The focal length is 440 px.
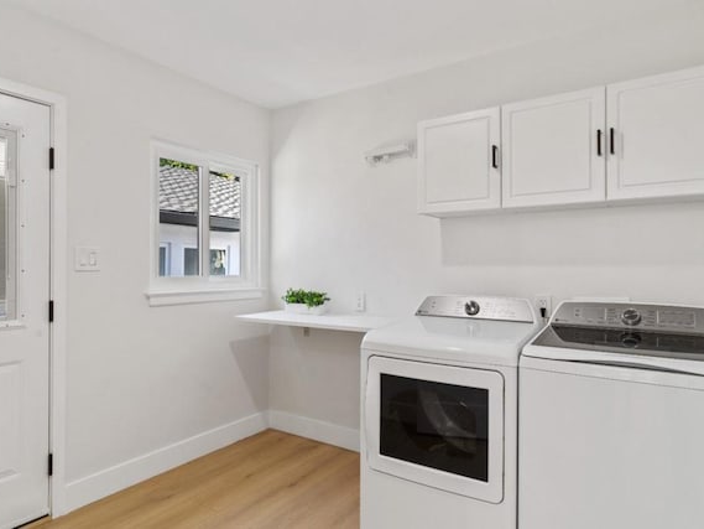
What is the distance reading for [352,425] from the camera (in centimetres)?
301

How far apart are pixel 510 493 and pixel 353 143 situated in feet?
7.42

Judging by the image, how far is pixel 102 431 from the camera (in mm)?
2385

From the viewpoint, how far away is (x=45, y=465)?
2170mm

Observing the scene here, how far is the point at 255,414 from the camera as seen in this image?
3.32 metres

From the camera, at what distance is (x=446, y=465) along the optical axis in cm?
177

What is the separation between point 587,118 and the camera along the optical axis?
196 cm

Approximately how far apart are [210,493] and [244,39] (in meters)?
2.47

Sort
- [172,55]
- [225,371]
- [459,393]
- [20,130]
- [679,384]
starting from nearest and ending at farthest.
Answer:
[679,384] < [459,393] < [20,130] < [172,55] < [225,371]

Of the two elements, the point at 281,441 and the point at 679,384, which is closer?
the point at 679,384

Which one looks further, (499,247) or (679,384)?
(499,247)

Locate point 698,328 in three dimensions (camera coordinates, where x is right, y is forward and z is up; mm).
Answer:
(1441, 1817, -268)

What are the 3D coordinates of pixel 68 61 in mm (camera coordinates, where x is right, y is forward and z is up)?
(-1436, 2255, 1029)

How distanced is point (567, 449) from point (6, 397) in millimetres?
2402

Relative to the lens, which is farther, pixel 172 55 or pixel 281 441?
pixel 281 441

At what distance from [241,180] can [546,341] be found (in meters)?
2.46

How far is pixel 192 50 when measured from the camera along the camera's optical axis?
2482mm

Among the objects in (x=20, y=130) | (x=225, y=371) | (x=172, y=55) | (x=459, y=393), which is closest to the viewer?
(x=459, y=393)

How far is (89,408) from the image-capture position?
233 cm

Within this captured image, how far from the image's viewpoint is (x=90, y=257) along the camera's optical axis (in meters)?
2.33

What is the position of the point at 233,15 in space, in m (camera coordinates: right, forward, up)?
(-0.57, 2.13, 1.20)

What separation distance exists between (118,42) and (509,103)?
2.14 m

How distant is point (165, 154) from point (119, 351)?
1.22 m
